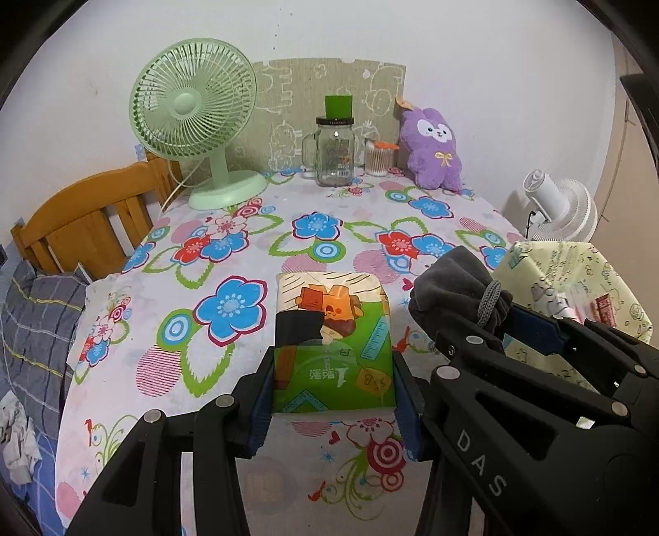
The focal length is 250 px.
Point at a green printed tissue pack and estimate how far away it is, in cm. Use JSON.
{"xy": [333, 320], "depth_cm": 11.6}
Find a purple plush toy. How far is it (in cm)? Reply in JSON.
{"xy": [435, 164], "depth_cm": 45.9}
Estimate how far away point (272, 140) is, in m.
0.513
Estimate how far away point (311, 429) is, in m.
0.168
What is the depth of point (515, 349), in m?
0.170
